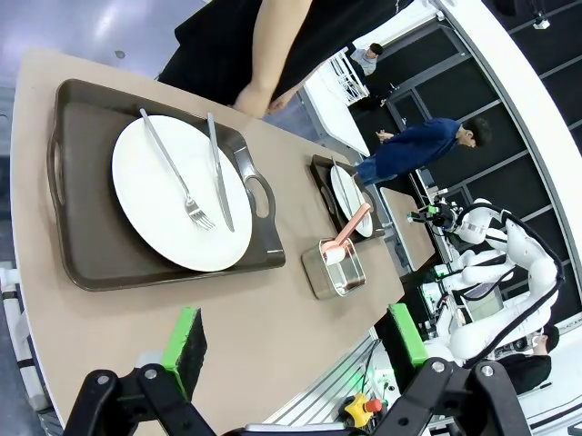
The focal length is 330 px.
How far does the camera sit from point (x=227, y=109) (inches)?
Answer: 27.5 in, roughly.
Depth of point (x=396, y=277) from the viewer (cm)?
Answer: Estimated at 119.6 cm.
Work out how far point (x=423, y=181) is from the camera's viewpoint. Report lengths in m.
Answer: 4.249 m or so.
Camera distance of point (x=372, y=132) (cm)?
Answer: Looks like 467.2 cm.
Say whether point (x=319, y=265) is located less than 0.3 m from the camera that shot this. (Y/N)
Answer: N.
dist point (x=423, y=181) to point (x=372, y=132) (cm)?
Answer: It comes to 107.0 cm.
